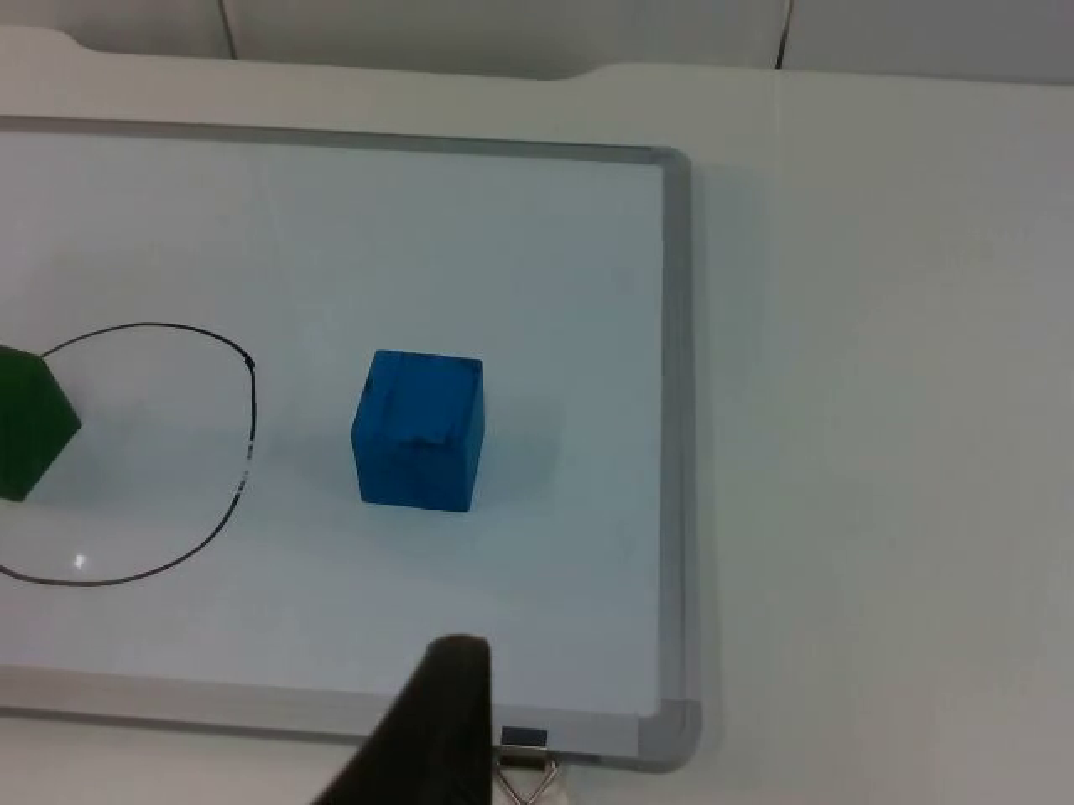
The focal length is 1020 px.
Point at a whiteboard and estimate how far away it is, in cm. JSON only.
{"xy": [292, 252], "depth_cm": 57.6}
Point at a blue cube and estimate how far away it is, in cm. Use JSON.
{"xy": [420, 420], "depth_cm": 42.9}
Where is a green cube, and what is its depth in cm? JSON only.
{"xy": [39, 420], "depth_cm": 45.0}
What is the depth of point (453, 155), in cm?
63.5
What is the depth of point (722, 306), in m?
0.554
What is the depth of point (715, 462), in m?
0.484
